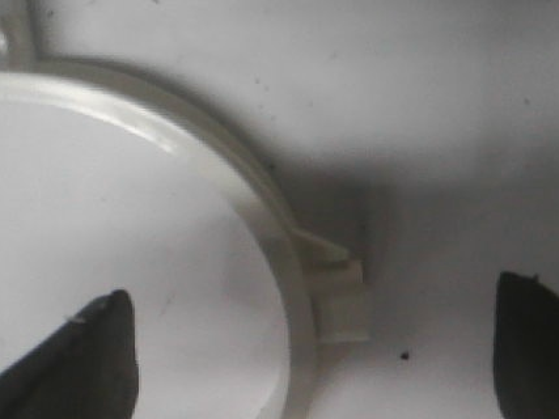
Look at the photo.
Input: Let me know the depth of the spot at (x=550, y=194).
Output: 152 mm
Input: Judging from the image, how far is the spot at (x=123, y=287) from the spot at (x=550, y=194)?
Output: 106 mm
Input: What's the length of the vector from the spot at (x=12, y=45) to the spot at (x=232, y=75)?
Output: 46 mm
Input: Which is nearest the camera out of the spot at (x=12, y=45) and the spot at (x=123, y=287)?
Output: The spot at (x=12, y=45)
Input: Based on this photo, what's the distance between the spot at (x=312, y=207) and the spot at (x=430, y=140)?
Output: 32 mm
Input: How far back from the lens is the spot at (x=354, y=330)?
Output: 148 mm
